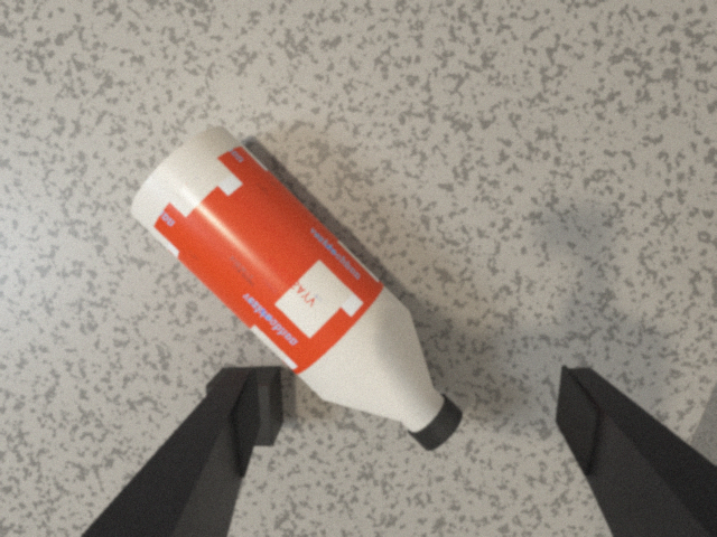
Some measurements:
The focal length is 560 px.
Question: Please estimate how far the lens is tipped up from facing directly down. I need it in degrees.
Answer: 7

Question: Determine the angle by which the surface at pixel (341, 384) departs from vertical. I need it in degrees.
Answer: 67

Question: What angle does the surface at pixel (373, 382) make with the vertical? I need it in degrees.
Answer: 62

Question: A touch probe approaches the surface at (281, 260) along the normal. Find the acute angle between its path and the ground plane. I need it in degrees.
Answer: 71

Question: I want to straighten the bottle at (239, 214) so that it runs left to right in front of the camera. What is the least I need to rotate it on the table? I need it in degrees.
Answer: 45

